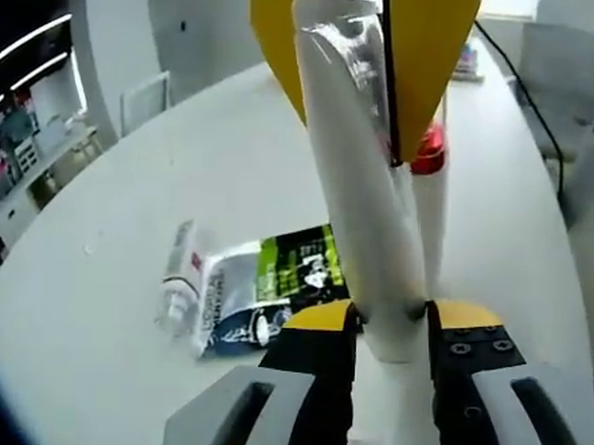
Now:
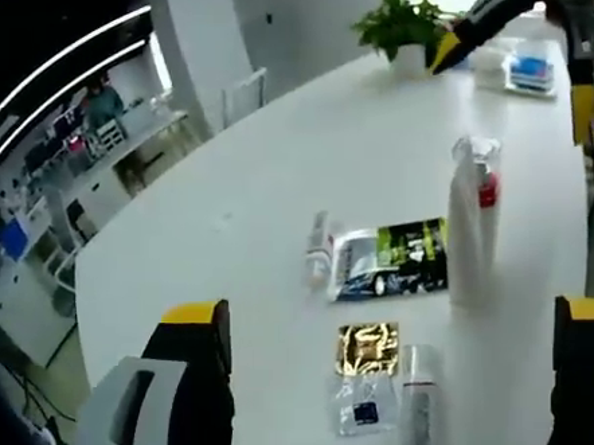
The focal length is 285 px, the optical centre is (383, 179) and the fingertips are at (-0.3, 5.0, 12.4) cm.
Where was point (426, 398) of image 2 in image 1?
out of view
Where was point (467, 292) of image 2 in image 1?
[399, 336]
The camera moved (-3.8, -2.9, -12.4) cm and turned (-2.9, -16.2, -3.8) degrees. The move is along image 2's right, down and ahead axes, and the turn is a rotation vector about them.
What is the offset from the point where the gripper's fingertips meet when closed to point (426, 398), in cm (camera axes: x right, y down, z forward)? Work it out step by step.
Match in image 1: out of view, so can't triangulate
Depth ~ 18.2 cm
Right of the camera ~ 3.5 cm
Down from the camera ~ 18.0 cm
Offset = (right, down, depth) - fingertips = (3.5, 18.0, 18.2) - (-0.3, 5.0, 12.4) = (3.8, 13.0, 5.8) cm
Between the fingers? no
